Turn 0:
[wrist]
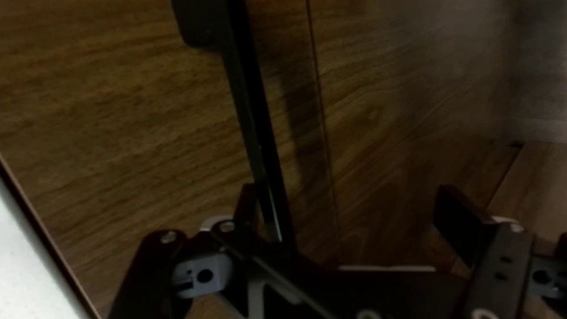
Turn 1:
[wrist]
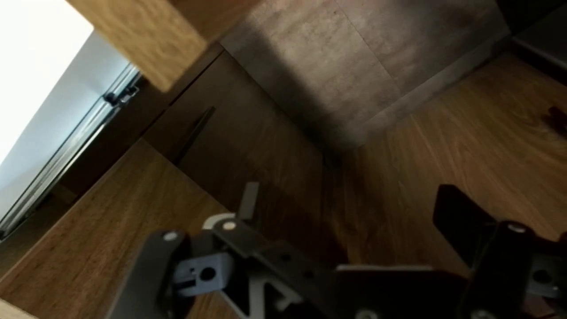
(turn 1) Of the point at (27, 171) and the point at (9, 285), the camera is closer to the point at (9, 285).
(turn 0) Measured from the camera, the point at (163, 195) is 138 mm away.
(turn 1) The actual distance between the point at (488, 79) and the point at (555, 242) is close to 731 mm.
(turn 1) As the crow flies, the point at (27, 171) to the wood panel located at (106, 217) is 56 mm.
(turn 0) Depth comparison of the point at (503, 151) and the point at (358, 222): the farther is the point at (503, 151).
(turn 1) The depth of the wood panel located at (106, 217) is 222 mm.
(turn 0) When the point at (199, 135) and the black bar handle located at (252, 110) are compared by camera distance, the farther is the point at (199, 135).
